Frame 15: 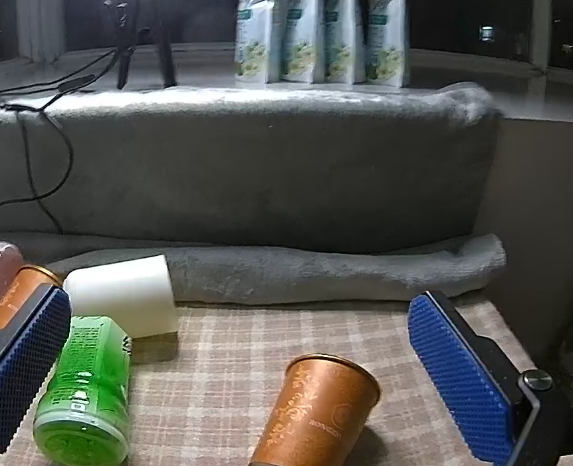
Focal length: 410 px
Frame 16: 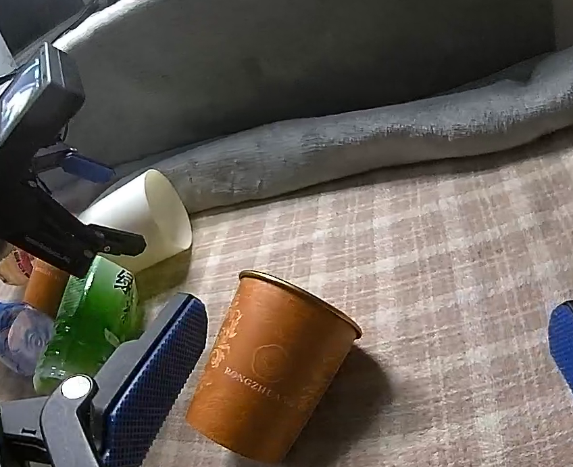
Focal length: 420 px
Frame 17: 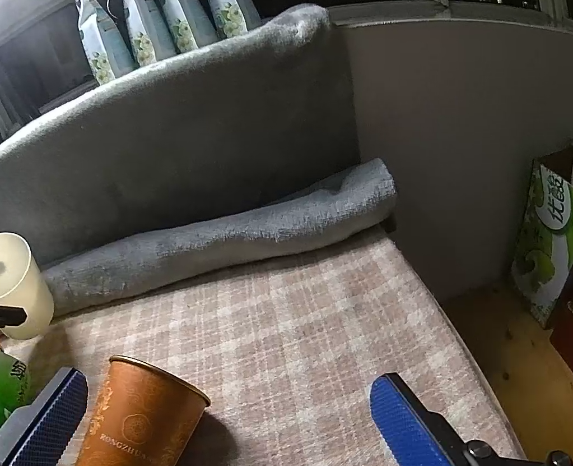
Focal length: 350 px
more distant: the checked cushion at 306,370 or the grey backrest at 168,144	The grey backrest.
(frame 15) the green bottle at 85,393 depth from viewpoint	23.3 cm.
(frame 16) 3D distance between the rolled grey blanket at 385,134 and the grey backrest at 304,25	10.9 cm.
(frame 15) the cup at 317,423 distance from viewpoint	23.4 cm.
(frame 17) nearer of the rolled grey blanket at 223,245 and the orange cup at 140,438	The orange cup.
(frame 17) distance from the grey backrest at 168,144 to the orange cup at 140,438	25.6 cm.
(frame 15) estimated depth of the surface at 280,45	52.5 cm.
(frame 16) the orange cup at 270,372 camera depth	18.4 cm.
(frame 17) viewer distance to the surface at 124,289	32.1 cm.
